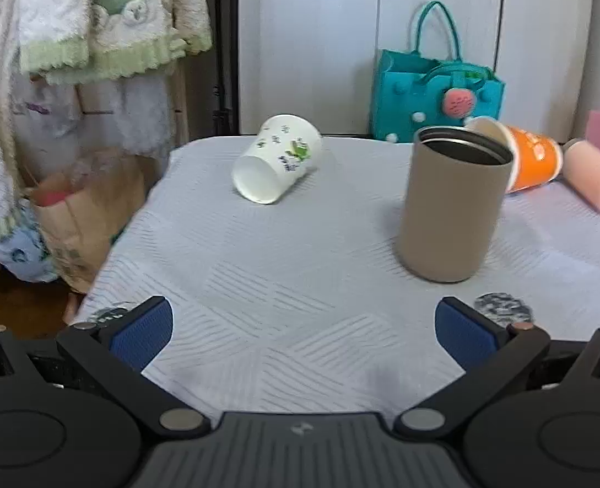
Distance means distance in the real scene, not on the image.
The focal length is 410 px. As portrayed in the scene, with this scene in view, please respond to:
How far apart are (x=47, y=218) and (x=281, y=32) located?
2.362 ft

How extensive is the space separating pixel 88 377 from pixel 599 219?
50.7cm

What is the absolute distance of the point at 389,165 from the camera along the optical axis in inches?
18.35

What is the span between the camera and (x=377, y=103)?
2.822 feet

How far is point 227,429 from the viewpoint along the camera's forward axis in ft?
0.20

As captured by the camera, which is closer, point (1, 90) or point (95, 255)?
point (1, 90)

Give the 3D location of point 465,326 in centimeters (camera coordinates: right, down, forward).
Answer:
(4.9, 2.5, 11.5)

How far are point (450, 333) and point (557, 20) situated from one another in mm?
1210

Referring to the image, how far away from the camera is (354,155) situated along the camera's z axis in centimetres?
48.6

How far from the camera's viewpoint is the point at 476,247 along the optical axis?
280mm

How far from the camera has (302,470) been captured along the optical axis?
0.05 metres

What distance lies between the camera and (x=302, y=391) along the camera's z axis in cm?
21.6

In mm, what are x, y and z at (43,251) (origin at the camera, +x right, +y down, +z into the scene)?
(-693, 35, 961)

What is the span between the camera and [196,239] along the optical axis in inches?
13.14

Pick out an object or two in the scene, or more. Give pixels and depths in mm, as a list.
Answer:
- pink bottle (598, 183): 392 mm
- orange paper cup (533, 158): 391 mm
- tan cylindrical cup (454, 202): 257 mm

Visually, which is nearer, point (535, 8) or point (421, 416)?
point (421, 416)

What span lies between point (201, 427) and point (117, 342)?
0.05 meters

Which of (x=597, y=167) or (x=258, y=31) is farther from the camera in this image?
(x=258, y=31)
